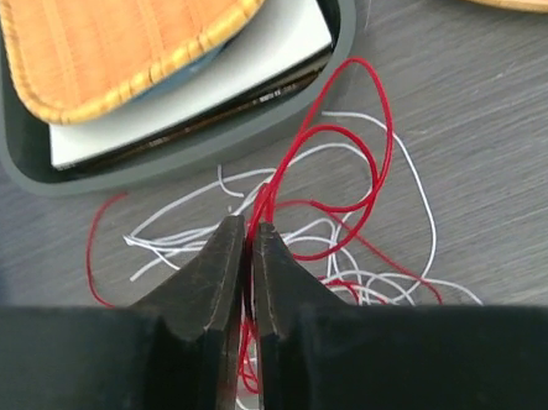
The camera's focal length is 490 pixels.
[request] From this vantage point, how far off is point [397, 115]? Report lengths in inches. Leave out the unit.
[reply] 12.1
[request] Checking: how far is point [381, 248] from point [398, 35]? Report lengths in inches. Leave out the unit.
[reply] 5.6
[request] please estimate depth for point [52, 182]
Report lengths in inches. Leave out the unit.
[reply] 12.3
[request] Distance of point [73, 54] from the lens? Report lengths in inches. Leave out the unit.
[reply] 12.4
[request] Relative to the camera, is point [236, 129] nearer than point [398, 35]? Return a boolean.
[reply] true
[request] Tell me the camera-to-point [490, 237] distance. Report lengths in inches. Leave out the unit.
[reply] 10.9
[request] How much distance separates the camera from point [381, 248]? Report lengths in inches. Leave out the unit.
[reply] 11.6
